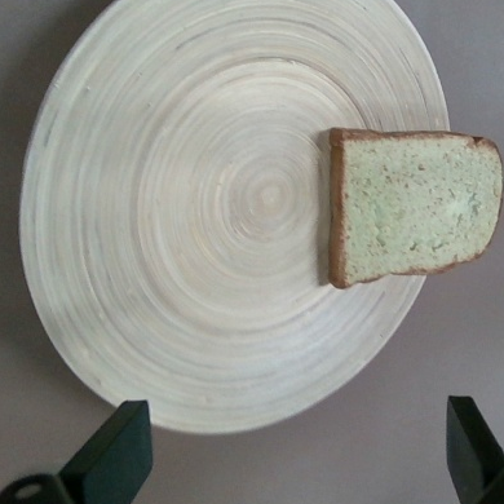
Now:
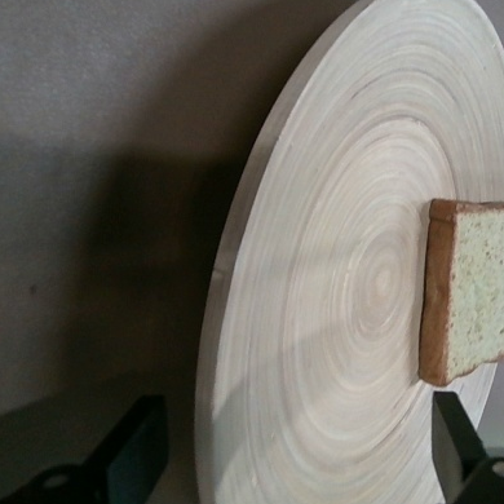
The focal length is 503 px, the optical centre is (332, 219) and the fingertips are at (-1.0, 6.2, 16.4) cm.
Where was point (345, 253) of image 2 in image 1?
[214, 170]
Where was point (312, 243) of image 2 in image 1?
[164, 160]
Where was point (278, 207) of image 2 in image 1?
[92, 132]
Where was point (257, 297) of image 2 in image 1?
[85, 193]
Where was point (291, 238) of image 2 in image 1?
[129, 155]
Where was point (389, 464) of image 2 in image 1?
[285, 342]
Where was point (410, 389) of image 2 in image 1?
[317, 289]
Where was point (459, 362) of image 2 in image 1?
[360, 270]
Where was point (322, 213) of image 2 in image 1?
[173, 138]
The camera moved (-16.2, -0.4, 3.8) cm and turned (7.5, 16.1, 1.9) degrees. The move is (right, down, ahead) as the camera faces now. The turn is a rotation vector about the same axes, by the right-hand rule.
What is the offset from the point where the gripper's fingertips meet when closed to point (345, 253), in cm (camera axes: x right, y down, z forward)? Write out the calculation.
In image 1: (214, 170)
Lens distortion: small
Without the rotation = (214, 170) rotated by (-7.5, -16.1, -1.9) degrees = (50, 242)
Shift in x = 50 - 345 = -295 px
Pixels from centre = 50 - 332 = -282 px
Depth = (focal length · move right - pixels from centre · move ahead) / shift = (503 · (-16.2) - (-282) · 3.8) / (-295) = (-8148.6 - (-1071.6)) / (-295) = -7077 / (-295) = 24.0 cm
Right of the camera = (x - centre x) · depth / focal length = (345 - 332) · 24.0 / 503 = 0.6 cm
Down from the camera = (y - centre y) · depth / focal length = (253 - 219) · 24.0 / 503 = 1.6 cm
From the fingertips = (right, down, depth) - fingertips = (0.6, 1.6, 24.0) - (-1.0, 6.2, 16.4) = (1.6, -4.6, 7.6) cm
Between the fingers? no
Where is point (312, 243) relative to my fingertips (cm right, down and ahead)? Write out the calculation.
In image 1: (164, 160)
Lens distortion: small
Without the rotation = (164, 160) rotated by (-7.5, -16.1, -1.9) degrees = (-14, 232)
Shift in x = -14 - 312 = -326 px
Pixels from centre = -14 - 332 = -346 px
Depth = (focal length · move right - pixels from centre · move ahead) / shift = (503 · (-16.2) - (-346) · 3.8) / (-326) = (-8148.6 - (-1314.8)) / (-326) = -6833.8 / (-326) = 21.0 cm
Right of the camera = (x - centre x) · depth / focal length = (312 - 332) · 21.0 / 503 = -0.8 cm
Down from the camera = (y - centre y) · depth / focal length = (243 - 219) · 21.0 / 503 = 1.0 cm
From the fingertips = (right, down, depth) - fingertips = (-0.8, 1.0, 21.0) - (-1.0, 6.2, 16.4) = (0.2, -5.2, 4.6) cm
Between the fingers? no
